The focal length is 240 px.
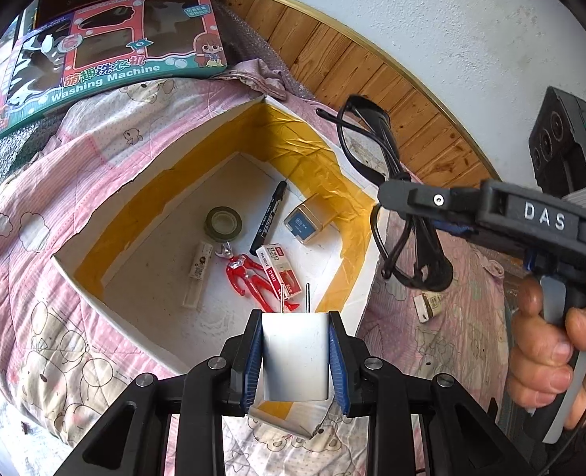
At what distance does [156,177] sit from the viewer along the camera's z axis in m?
0.200

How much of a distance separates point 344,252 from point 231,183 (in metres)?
0.190

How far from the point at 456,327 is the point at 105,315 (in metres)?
0.644

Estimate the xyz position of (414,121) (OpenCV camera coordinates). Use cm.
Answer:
(31.4, -30.8, 52.8)

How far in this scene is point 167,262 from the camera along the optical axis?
0.835 ft

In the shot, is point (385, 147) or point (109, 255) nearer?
point (385, 147)

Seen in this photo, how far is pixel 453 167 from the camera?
569mm

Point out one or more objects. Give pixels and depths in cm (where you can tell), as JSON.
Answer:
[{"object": "crumpled cloth", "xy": [255, 74], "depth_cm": 42.1}, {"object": "black marker", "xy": [269, 219], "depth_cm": 33.2}, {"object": "staple box", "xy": [279, 269], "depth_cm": 29.3}, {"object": "white box", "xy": [199, 203], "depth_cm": 30.6}, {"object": "glasses", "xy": [389, 151]}, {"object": "tape roll", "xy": [222, 222], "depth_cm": 30.8}]

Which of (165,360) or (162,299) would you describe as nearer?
(165,360)

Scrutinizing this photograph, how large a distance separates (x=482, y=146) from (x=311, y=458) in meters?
0.779

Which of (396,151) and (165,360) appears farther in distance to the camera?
(396,151)

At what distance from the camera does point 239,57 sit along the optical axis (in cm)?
49.9

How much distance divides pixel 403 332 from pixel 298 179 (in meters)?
0.315

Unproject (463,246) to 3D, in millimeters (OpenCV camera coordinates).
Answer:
(568, 18, 670)

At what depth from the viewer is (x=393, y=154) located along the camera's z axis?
5.60 inches

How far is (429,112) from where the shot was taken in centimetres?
49.0

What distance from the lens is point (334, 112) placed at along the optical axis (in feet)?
1.895

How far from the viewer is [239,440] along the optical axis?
0.194 meters
